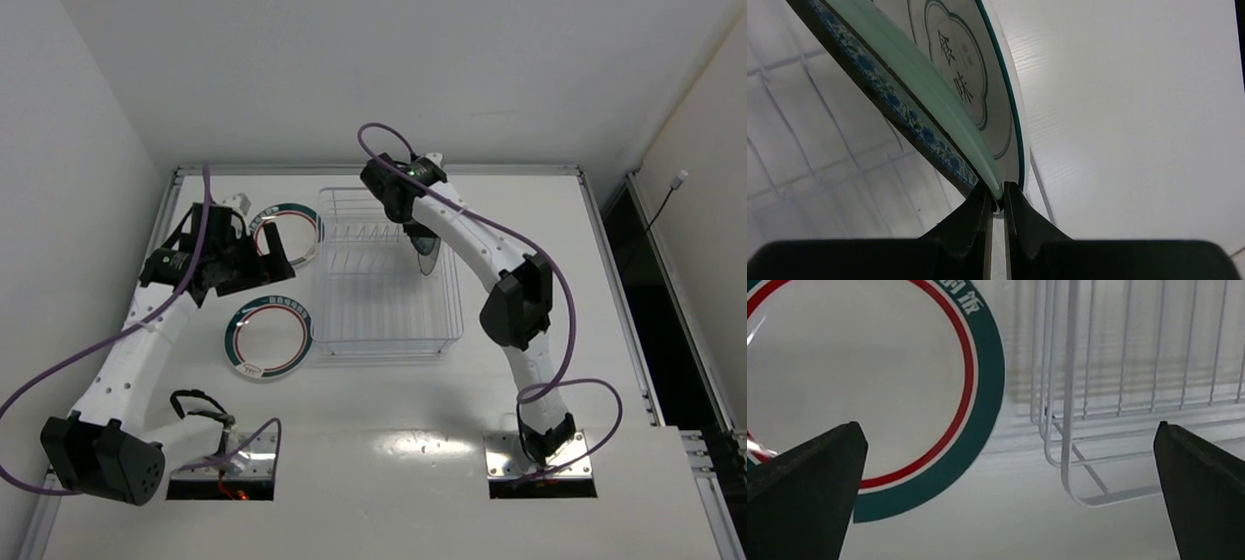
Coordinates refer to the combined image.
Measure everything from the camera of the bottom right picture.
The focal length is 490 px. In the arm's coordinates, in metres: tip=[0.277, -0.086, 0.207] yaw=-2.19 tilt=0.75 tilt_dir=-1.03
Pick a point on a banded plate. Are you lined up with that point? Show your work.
Banded plate: at (836, 359)
Going straight down, the gripper lands at: (913, 345)
Offset right in the image ≈ -0.050 m
Offset up in the image ≈ -0.006 m
Image right, in the arm's axes = (cos(yaw), sin(yaw)) = (cos(-2.19), sin(-2.19)) = (-0.580, -0.814)
Image up, in the arm's axes = (-sin(yaw), cos(yaw)) = (0.814, -0.580)
Move = offset right · image right + offset up · image up = -0.050 · (-0.580, -0.814) + (-0.006) · (0.814, -0.580) = (0.024, 0.044) m
Target = tip + move = (0.277, -0.086) + (0.024, 0.044) = (0.301, -0.042) m
Length of the move = √(0.024² + 0.044²) = 0.050 m
Lined up (within 0.02 m)? 0.050 ≥ 0.02, so no
